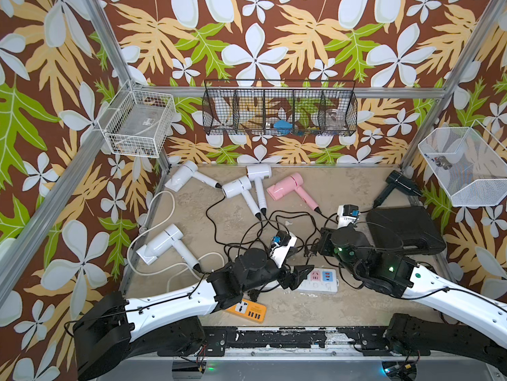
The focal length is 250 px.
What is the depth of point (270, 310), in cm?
81.9
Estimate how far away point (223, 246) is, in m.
0.955
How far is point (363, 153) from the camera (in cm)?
121.5
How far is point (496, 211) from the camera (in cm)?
74.2
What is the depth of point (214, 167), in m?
1.248
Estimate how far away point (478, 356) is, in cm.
49.3
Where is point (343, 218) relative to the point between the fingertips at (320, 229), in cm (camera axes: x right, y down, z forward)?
4.3, -4.3, -9.2
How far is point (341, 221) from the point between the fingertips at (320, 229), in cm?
11.0
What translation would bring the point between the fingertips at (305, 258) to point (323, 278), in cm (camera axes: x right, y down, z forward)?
7.8, 10.4, 13.0
